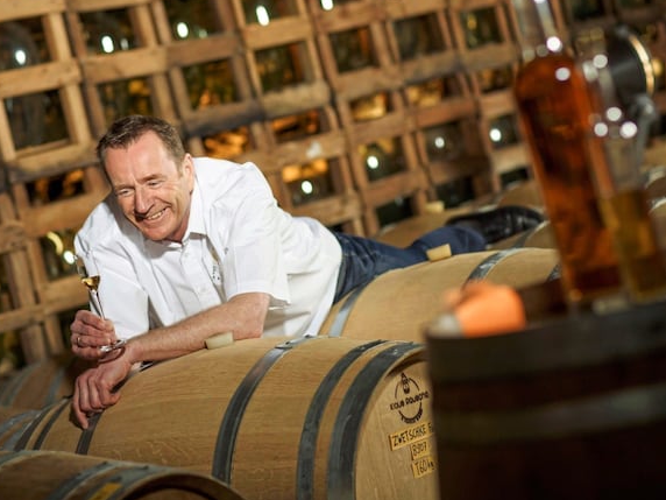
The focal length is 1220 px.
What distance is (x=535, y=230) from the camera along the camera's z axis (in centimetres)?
504

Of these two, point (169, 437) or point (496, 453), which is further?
point (169, 437)

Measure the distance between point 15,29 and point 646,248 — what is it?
481 centimetres

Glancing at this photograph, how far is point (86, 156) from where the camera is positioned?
576cm

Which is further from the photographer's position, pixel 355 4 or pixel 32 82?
pixel 355 4

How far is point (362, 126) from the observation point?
687 cm

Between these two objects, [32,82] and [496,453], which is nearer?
[496,453]

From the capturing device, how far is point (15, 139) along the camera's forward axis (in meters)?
5.92

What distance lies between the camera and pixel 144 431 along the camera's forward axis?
3326 millimetres

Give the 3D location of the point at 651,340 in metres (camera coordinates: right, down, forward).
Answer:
(0.40, 0.11, 1.52)

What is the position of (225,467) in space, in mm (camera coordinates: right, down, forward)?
(-275, 555, 3098)

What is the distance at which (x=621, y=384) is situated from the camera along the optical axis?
4.99 ft

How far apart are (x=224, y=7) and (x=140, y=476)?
431cm

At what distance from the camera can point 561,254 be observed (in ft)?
6.12

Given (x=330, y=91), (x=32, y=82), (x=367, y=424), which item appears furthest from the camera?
(x=330, y=91)

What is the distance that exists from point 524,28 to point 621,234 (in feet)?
1.30

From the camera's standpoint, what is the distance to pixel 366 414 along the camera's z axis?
9.77ft

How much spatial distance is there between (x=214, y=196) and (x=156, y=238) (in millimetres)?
270

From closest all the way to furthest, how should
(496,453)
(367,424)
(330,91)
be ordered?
(496,453), (367,424), (330,91)

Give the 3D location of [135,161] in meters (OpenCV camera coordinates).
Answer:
(-0.66, -0.30, 4.05)

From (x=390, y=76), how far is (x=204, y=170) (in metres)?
2.91

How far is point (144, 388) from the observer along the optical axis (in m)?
3.50

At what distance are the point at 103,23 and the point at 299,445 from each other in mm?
3804
